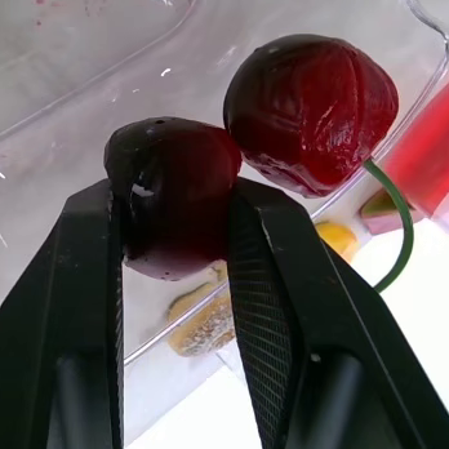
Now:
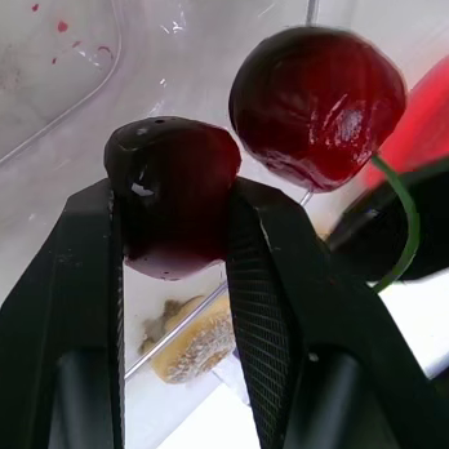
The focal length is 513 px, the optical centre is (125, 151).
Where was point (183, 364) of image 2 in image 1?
[200, 337]
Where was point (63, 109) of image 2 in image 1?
[137, 46]
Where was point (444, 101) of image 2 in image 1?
out of view
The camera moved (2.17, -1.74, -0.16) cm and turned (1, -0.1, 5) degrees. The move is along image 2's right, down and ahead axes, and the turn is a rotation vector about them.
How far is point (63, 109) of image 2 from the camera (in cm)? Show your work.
Same point in image 1: (137, 46)
Lens distortion: small
Corrected for the turn = (137, 46) rotated by (-1, 0.1, -5) degrees = (129, 55)
Shift in x = 129 - 63 = 66 px
Pixels from centre = 129 - 125 = 4 px
Depth = (focal length × move right - pixels from centre × move ahead) / shift = (513 × 2.17 - 4 × (-0.16)) / 66 = (1113.21 - (-0.64)) / 66 = 1113.85 / 66 = 16.9 cm
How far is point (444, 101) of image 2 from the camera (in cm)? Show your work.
Same point in image 1: out of view, so can't triangulate
Depth by eye ≈ 43.8 cm
